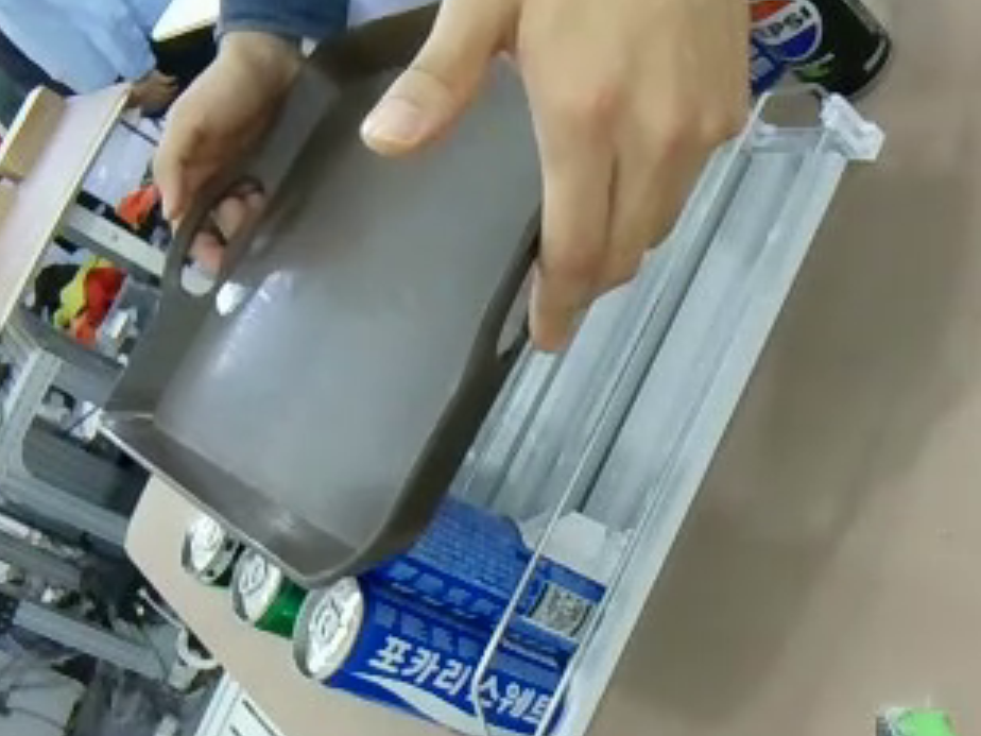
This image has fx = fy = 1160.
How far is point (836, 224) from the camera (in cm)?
59.9
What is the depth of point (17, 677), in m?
3.122
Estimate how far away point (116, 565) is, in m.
2.804
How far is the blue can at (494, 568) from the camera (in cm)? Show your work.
Real size ~ 4.9 cm
Endpoints: (471, 619), (515, 524)
Size in the image = sqrt((515 - 471)**2 + (619 - 524)**2) = 105 px
Distance from the camera = focal length * real size / size in the image = 1160 * 4.9 / 105 = 54.1 cm
